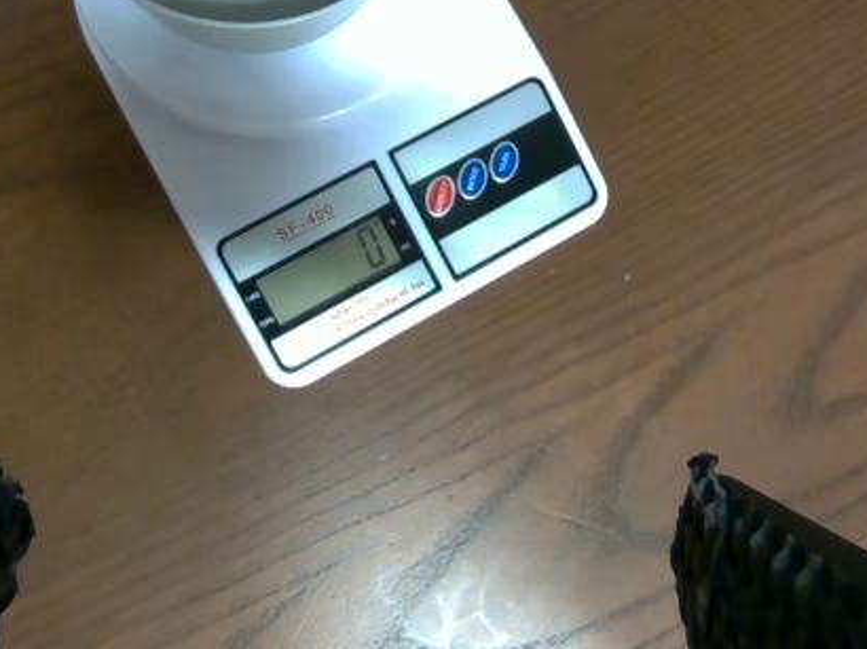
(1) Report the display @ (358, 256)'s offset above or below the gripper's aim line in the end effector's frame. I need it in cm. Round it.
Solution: Down: 4 cm.
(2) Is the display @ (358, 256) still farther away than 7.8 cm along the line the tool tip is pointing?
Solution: Yes.
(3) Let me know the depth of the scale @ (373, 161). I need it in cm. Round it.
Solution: Approx. 26 cm.
